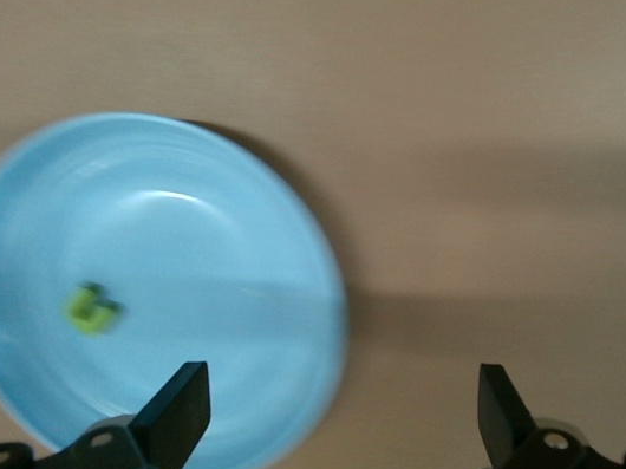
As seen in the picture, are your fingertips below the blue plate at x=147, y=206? Yes.
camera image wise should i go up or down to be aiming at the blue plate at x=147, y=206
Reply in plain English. In this camera frame, the fingers aim at the blue plate at x=147, y=206 once they move up.
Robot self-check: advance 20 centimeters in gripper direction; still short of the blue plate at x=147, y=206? No.
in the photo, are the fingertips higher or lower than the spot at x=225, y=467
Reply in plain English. The fingertips are higher in the photo.
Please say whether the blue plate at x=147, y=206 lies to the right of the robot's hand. No.
